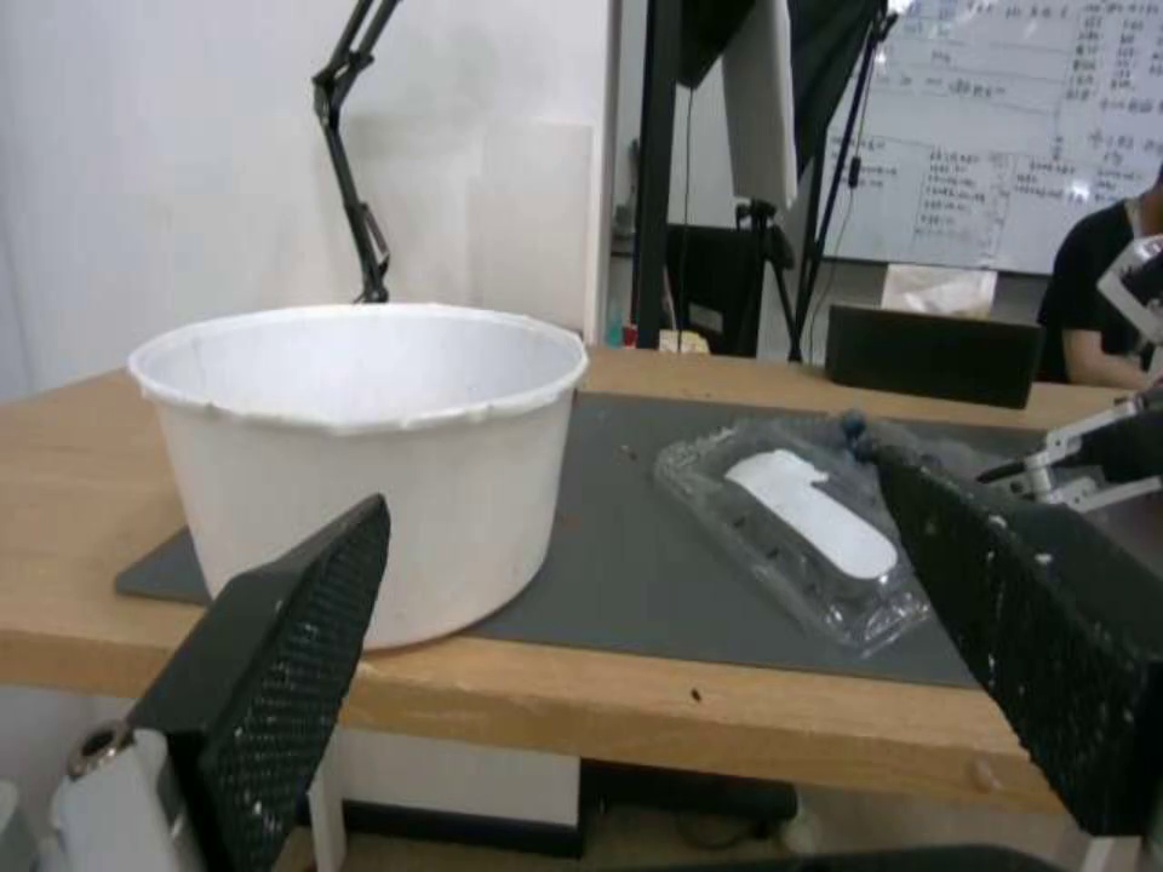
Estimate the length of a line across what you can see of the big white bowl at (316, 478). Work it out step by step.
Physical span ~ 17.5 cm
Edges: (176, 481), (560, 473)
Span in the image = sqrt((560 - 176)**2 + (481 - 473)**2) = 384 px
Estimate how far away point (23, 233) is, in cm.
90.6
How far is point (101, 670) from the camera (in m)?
0.27
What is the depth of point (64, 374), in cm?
95.5
